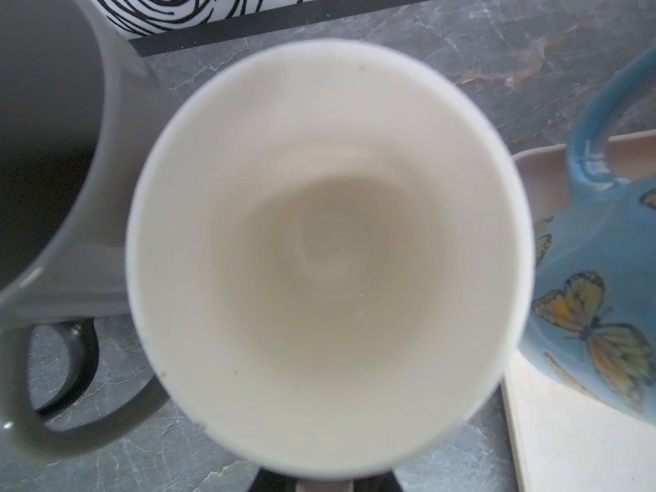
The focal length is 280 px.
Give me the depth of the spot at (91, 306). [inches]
3
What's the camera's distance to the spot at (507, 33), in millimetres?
171
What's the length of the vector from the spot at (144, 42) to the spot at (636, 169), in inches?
13
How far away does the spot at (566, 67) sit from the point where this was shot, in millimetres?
164
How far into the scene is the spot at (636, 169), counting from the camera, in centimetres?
15
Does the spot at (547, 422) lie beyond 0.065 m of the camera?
yes
